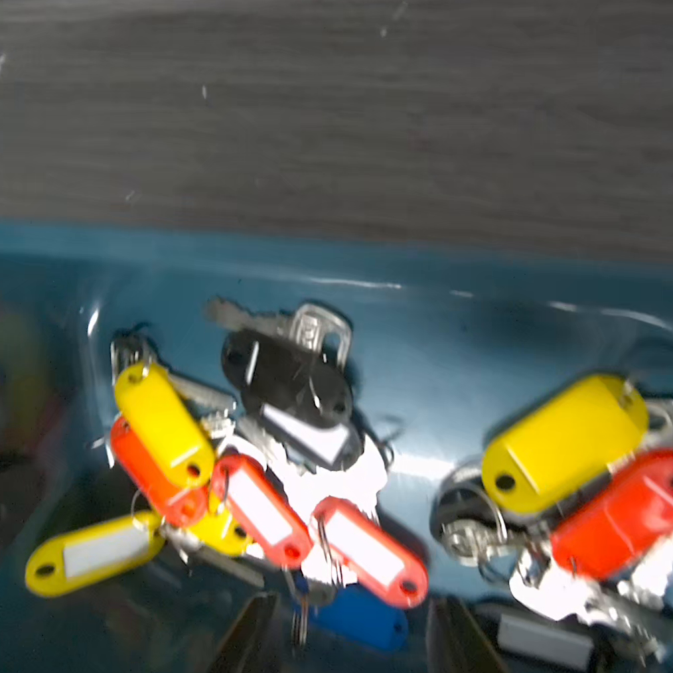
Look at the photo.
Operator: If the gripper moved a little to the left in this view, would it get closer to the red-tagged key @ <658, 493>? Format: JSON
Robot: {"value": "no"}
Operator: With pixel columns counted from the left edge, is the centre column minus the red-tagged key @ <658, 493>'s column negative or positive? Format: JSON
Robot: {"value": "negative"}
